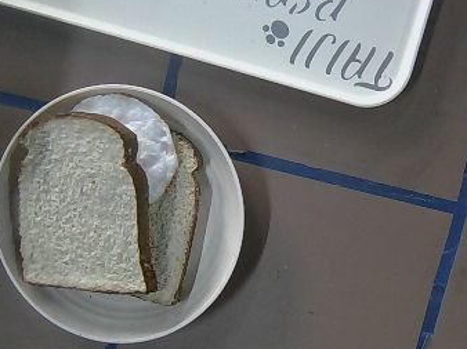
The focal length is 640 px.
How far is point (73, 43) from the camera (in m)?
0.51
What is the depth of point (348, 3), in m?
0.49
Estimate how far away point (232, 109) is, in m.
0.50
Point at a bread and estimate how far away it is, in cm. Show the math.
Location: (83, 211)
Opposite edges: (72, 113), (90, 290)
Size in the image = √((90 - 72)² + (290 - 113)²) = 178 px
True size ≈ 13.3 cm
Distance from the camera = focal length × true size / size in the image = 640 × 13.3 / 178 = 47.8 cm
